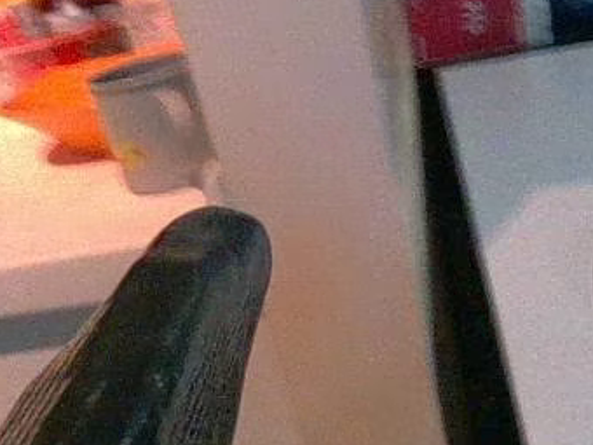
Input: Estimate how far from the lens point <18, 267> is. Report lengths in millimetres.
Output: ~433 millimetres.
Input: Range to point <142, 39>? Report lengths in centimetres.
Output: ~70.9 centimetres.
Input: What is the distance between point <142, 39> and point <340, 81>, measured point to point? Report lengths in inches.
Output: ~16.7 inches.
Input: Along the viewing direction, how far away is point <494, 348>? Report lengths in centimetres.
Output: ~38.9 centimetres.
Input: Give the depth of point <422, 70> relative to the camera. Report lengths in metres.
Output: ~0.887 metres.
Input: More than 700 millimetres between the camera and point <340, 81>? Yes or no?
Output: No.
